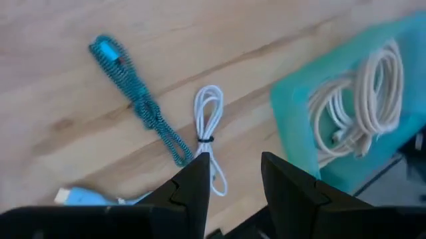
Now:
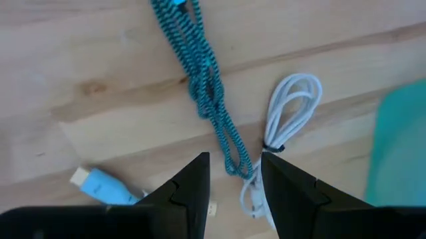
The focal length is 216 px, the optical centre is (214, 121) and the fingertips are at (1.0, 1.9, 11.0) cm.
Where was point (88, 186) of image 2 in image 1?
[71, 201]
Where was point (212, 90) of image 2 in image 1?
[150, 108]
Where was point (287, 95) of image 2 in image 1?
[203, 101]
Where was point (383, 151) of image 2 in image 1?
[285, 126]
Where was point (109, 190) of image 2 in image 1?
[89, 201]
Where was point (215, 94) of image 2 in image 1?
[152, 110]
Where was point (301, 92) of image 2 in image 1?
[210, 97]
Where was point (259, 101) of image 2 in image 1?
[186, 110]
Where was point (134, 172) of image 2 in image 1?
[105, 184]
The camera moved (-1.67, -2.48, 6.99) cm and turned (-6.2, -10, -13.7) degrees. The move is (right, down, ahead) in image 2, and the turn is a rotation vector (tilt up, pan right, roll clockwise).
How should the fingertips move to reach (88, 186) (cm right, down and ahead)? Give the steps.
In image 1: (71, 201)
Lens distortion: small
With the camera's turn undone = (71, 201) rotated by (6.2, 10, 13.7) degrees = (112, 142)
Disparity in y = 142 - 186 = -44 px
Pixels from centre = 142 - 121 = 21 px
Depth = (focal length × move down - pixels from centre × move ahead) / disparity = (216 × (-2.48) - 21 × 6.99) / (-44) = (-535.68 - 146.79) / (-44) = -682.47 / (-44) = 15.5 cm
Right of the camera ≈ -9.2 cm
Down from the camera ≈ 4.7 cm
From the fingertips = (right, down, depth) - fingertips = (-9.2, 4.7, 15.5) - (1.0, 1.9, 11.0) = (-10.2, 2.8, 4.5) cm
Between the fingers? no
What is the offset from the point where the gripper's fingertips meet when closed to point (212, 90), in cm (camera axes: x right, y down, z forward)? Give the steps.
In image 1: (150, 108)
Lens distortion: small
With the camera's turn undone = (150, 108) rotated by (6.2, 10, 13.7) degrees = (196, 75)
Disparity in x = 196 - 212 = -16 px
Pixels from centre = 196 - 214 = -18 px
Depth = (focal length × move right - pixels from centre × move ahead) / disparity = (216 × (-1.67) - (-18) × 6.99) / (-16) = (-360.72 - (-125.82)) / (-16) = -234.9 / (-16) = 14.7 cm
Right of the camera = (x - centre x) × depth / focal length = (212 - 214) × 14.7 / 216 = -0.1 cm
Down from the camera = (y - centre y) × depth / focal length = (90 - 121) × 14.7 / 216 = -2.1 cm
From the fingertips = (right, down, depth) - fingertips = (-0.1, -2.1, 14.7) - (1.0, 1.9, 11.0) = (-1.1, -4.0, 3.7) cm
Between the fingers? no
